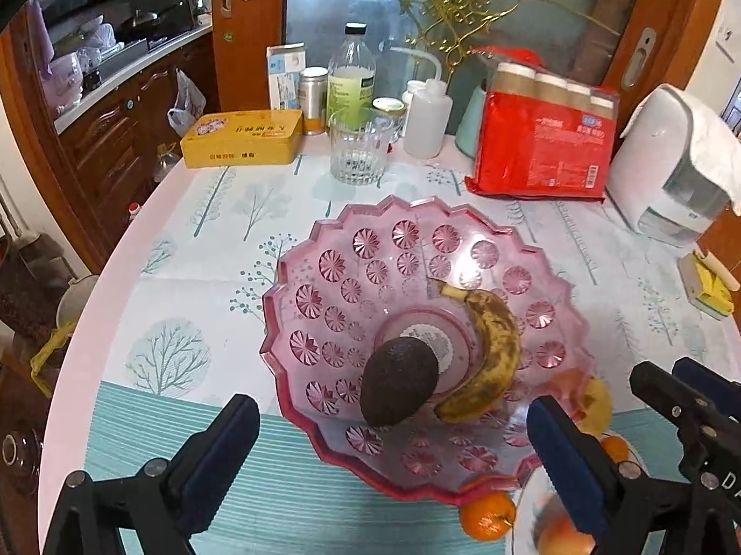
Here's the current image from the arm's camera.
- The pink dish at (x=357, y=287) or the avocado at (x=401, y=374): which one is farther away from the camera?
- the pink dish
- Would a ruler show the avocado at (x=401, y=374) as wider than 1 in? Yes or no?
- yes
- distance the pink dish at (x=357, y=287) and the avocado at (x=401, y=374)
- ~4.4 in
